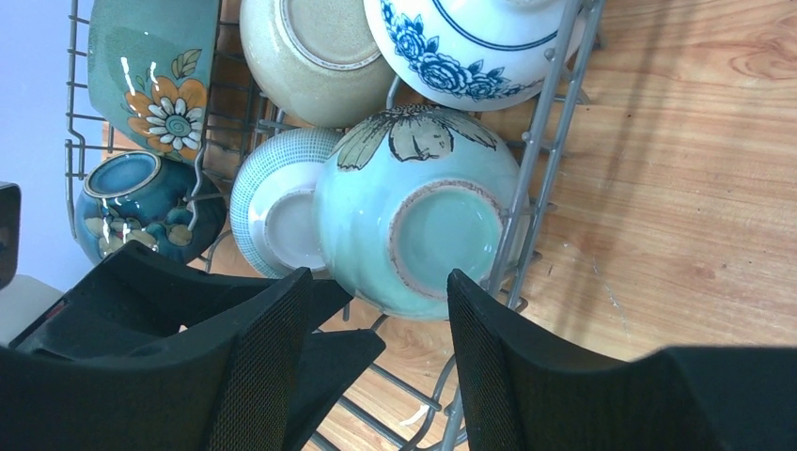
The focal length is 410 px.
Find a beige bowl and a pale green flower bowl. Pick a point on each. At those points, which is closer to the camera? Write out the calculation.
Beige bowl: pixel (322, 72), depth ≈ 20.7 cm
Pale green flower bowl: pixel (416, 183), depth ≈ 17.2 cm
Depths: 17.2 < 20.7
Closer: pale green flower bowl
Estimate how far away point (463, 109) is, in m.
0.209
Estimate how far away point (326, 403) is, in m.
0.172
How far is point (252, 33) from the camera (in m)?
0.224
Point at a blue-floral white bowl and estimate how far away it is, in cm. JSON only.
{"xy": [463, 47], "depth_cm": 16.6}
